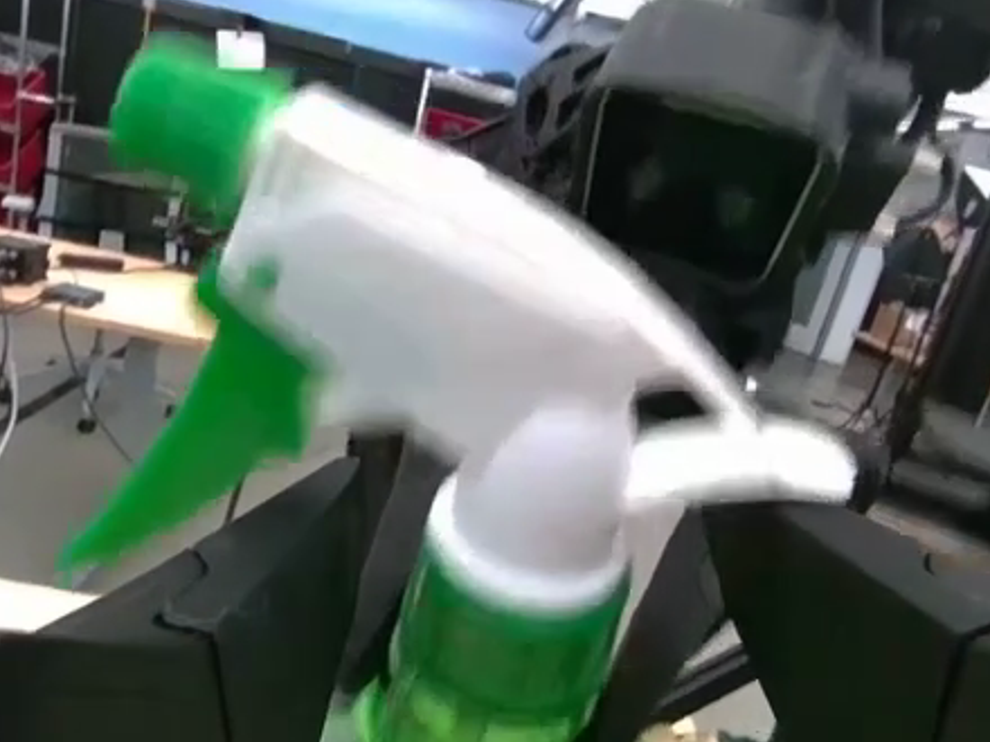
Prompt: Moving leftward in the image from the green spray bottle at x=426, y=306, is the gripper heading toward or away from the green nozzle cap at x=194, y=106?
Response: Toward.

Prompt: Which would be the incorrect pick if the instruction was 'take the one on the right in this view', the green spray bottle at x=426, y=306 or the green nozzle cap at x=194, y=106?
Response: The green nozzle cap.

